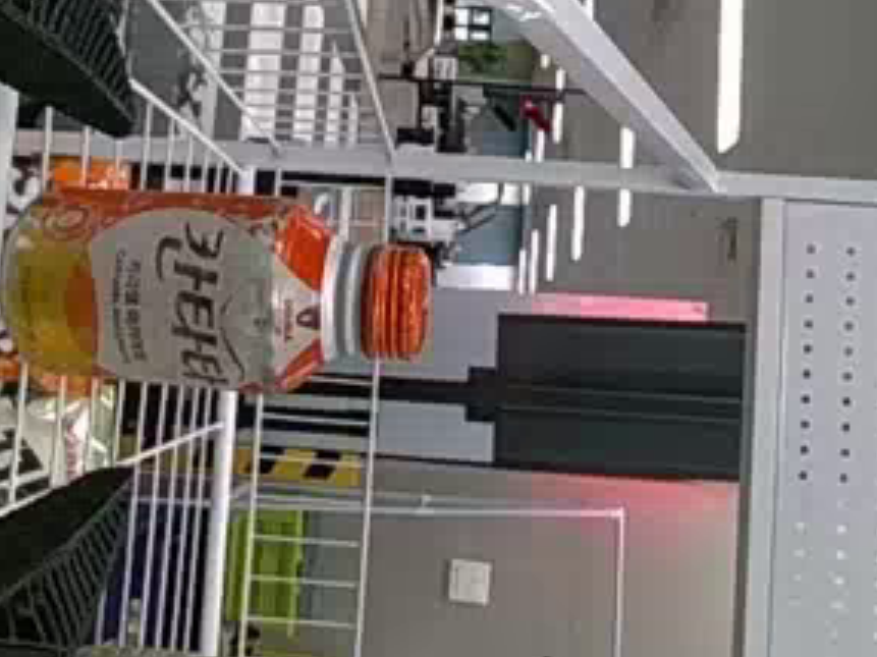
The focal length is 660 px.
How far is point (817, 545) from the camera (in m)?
0.41
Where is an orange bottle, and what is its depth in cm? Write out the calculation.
Pixel: (187, 288)
Edge pixels: (5, 274), (425, 306)
Apparent span = sqrt((425 - 5)**2 + (306 - 274)**2) = 421 px
Real span ~ 12.9 cm
Distance from the camera = focal length * real span / apparent span = 660 * 12.9 / 421 = 20.2 cm
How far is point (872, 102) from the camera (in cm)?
269.1
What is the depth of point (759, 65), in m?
3.67
